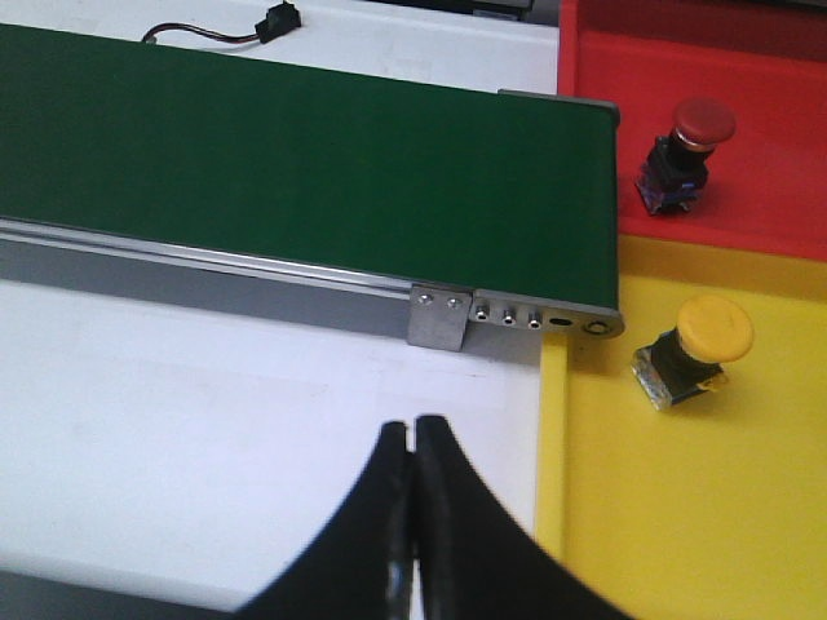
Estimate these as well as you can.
Query: If this photo were flipped vertically, would the yellow button at <716, 335> appear on the left or right side of the gripper?
A: left
B: right
Result: B: right
Query: Suppose the lens faces north horizontally: is the yellow tray at <688, 510> more to the east or west of the image centre?
A: east
B: west
Result: A: east
